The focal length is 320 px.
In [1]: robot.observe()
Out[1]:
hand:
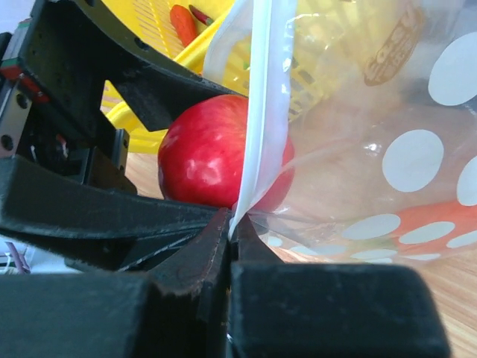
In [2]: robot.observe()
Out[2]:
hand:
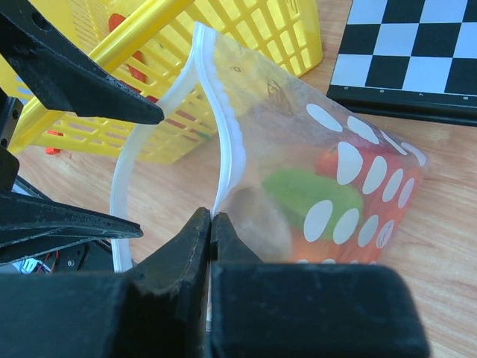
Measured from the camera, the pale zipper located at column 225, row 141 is 0.135 m away.
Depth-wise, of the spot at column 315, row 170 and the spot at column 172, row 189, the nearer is the spot at column 315, row 170.
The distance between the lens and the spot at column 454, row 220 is 0.313 m.
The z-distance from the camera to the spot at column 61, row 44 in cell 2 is 0.155 m.
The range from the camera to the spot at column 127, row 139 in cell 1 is 0.210 m.
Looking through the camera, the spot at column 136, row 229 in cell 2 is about 0.165 m away.
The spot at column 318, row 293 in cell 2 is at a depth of 0.032 m.
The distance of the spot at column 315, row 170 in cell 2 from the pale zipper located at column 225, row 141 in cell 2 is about 0.067 m.
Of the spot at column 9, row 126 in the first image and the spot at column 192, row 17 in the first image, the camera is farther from the spot at column 192, row 17 in the first image.
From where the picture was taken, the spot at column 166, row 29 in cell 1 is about 0.515 m away.
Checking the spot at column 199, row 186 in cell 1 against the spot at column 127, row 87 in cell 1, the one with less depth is the spot at column 199, row 186 in cell 1.
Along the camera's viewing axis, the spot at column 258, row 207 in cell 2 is 0.151 m out.
